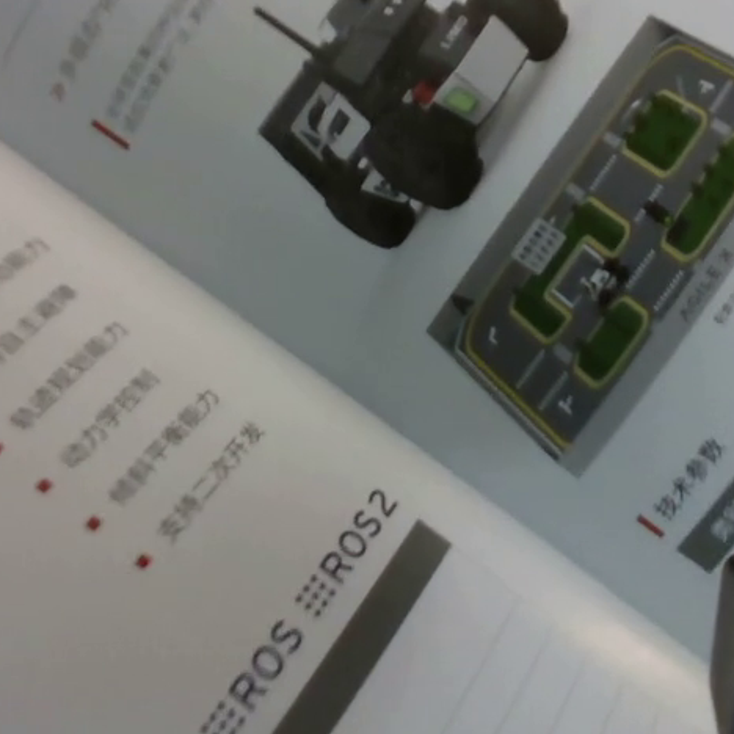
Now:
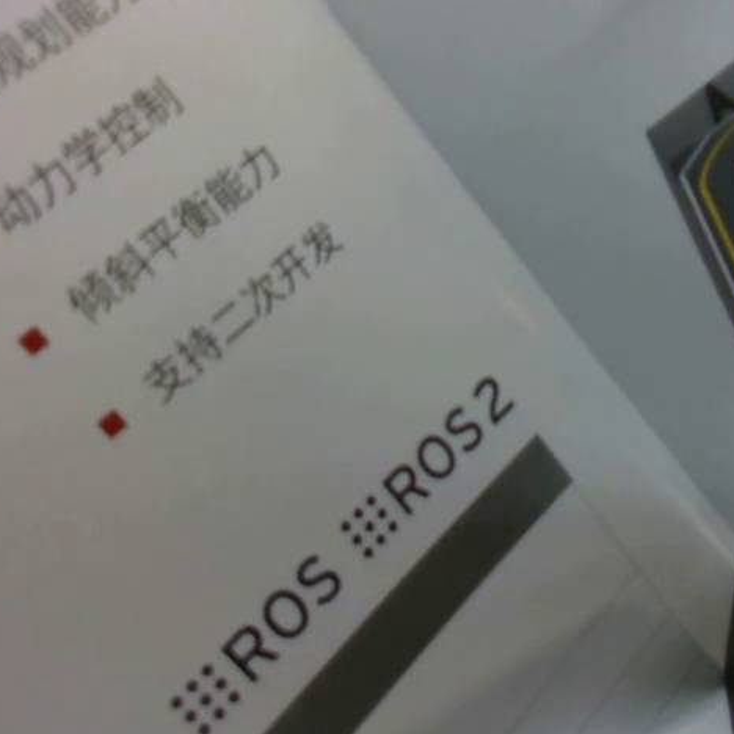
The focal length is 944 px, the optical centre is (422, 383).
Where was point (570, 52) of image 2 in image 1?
[371, 299]
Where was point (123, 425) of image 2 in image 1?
[148, 562]
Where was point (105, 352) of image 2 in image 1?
[135, 523]
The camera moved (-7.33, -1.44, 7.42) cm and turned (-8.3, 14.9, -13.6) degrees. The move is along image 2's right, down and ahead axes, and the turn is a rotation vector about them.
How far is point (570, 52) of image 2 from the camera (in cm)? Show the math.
Same point in image 1: (371, 299)
Lens distortion: small
With the camera's turn undone = (371, 299) rotated by (8.3, -14.9, 13.6) degrees = (153, 110)
Parallax in x = 153 − 570 = -417 px
Pixels from centre = 153 − 422 = -269 px
Depth = (focal length × move right − pixels from centre × move ahead) ÷ parallax = (944 × (-7.33) − (-269) × 7.42) ÷ (-417) = (-6919.52 − (-1995.98)) ÷ (-417) = -4923.54 ÷ (-417) = 11.8 cm
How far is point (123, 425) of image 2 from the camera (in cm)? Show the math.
Same point in image 1: (148, 562)
Lens distortion: small
With the camera's turn undone = (148, 562) rotated by (8.3, -14.9, 13.6) degrees = (-163, 329)
Parallax in x = -163 − 123 = -286 px
Pixels from centre = -163 − 422 = -585 px
Depth = (focal length × move right − pixels from centre × move ahead) ÷ parallax = (944 × (-7.33) − (-585) × 7.42) ÷ (-286) = (-6919.52 − (-4340.7)) ÷ (-286) = -2578.82 ÷ (-286) = 9.0 cm
